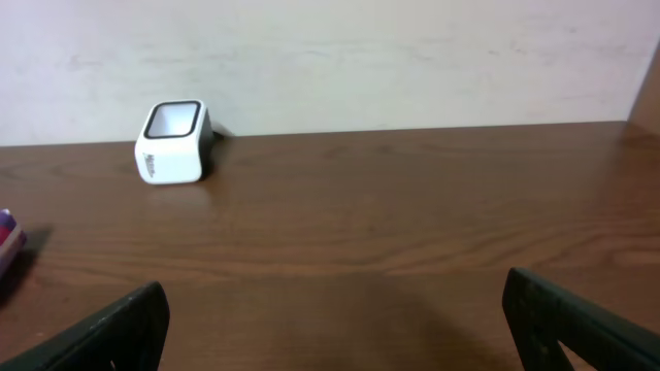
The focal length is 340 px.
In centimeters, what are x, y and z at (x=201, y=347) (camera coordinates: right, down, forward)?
(-9.9, 13.0, 26.3)

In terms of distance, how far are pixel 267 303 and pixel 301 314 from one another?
3.3cm

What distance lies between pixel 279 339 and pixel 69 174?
1.527 feet

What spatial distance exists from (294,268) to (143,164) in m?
0.280

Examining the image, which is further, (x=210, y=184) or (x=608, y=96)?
(x=608, y=96)

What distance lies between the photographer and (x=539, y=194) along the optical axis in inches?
16.63

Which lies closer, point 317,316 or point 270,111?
point 317,316

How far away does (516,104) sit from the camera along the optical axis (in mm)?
590

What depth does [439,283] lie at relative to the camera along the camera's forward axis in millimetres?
307

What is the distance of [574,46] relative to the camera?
541 millimetres

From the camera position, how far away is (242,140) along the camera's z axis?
23.77 inches

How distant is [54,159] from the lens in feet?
1.877

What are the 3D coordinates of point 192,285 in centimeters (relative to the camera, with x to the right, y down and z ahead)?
(-12.8, 9.7, 31.8)

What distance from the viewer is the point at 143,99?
58.4 cm

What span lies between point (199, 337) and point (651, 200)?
0.526m

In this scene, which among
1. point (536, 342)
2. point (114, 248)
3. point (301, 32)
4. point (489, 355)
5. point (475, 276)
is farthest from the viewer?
point (301, 32)

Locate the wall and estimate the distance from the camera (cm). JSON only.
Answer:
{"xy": [414, 52], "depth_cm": 54.5}

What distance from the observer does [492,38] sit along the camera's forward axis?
53.4cm
